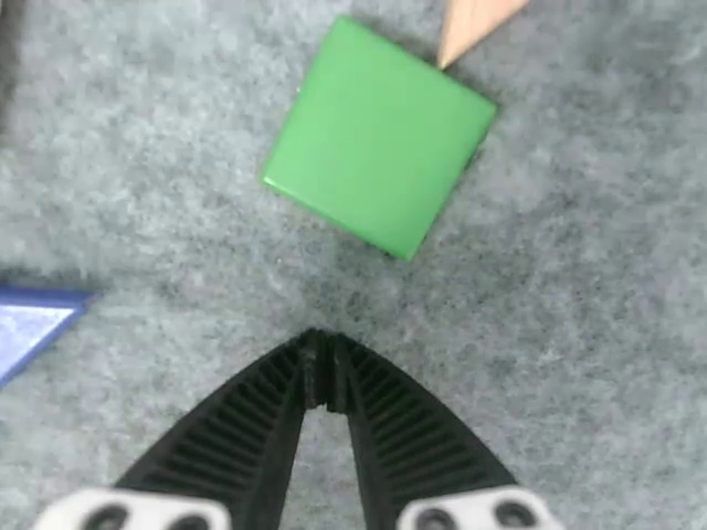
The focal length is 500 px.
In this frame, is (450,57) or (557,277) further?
(557,277)

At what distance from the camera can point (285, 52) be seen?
0.100 m

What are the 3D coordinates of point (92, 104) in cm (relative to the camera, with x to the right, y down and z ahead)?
(-5.1, -3.1, 10.1)

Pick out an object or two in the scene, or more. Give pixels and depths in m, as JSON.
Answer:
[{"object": "green square", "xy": [381, 137], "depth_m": 0.096}]

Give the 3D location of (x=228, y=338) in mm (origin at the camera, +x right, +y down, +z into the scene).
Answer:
(-27, 18, 115)

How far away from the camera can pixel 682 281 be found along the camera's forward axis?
0.379ft

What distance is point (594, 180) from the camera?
4.27 inches

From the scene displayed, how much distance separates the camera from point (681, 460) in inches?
5.07

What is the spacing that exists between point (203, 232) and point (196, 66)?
0.034 meters

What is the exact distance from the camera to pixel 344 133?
9.5 cm

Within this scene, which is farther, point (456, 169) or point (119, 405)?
point (119, 405)

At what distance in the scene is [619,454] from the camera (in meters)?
0.127

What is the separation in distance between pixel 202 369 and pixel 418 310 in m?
0.052

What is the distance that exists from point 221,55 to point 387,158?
1.52 inches

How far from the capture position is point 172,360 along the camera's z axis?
4.58 inches

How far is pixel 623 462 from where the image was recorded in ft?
0.419

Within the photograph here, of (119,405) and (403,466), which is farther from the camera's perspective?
(119,405)
